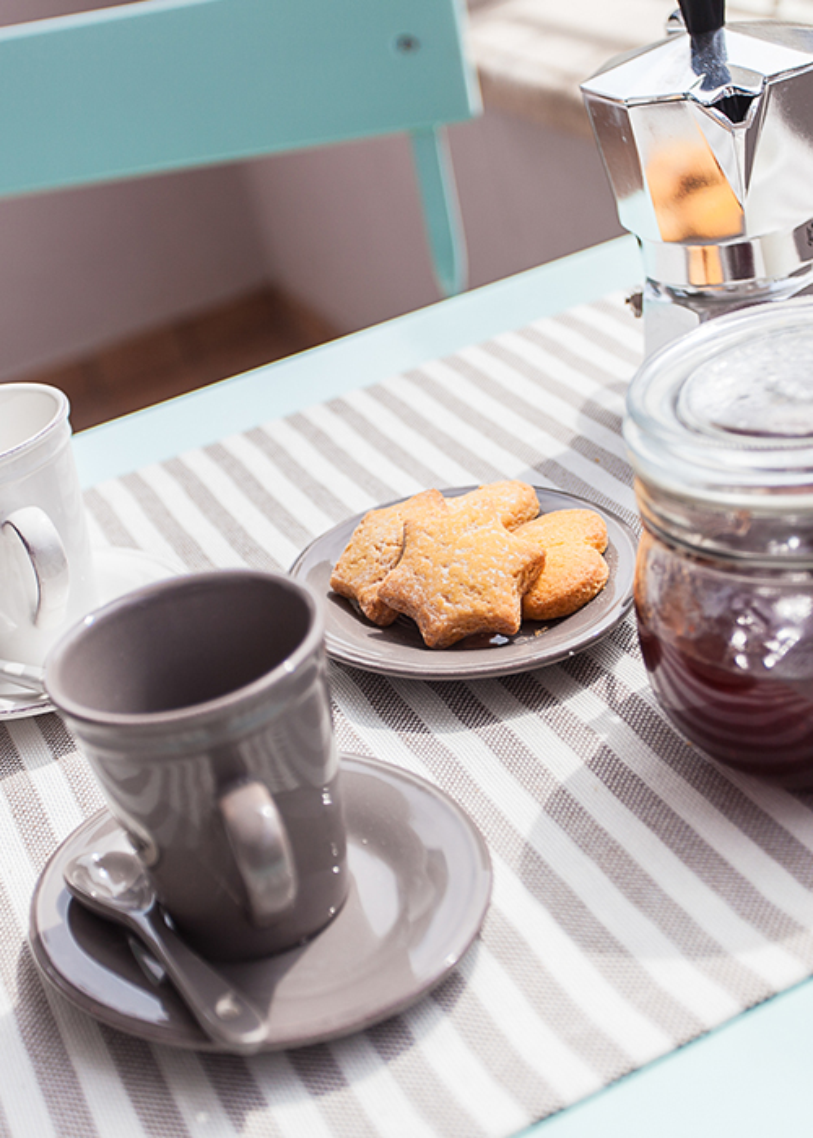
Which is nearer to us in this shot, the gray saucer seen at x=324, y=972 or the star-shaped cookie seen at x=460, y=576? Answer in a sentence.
In the depth comparison of the gray saucer seen at x=324, y=972 and the star-shaped cookie seen at x=460, y=576, the closer one is the gray saucer.
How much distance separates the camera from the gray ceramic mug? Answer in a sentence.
The distance between the lens and the gray ceramic mug is 49.2 centimetres.
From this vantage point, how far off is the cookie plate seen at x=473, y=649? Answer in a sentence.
In camera coordinates, the cookie plate seen at x=473, y=649 has a depth of 65.2 centimetres.
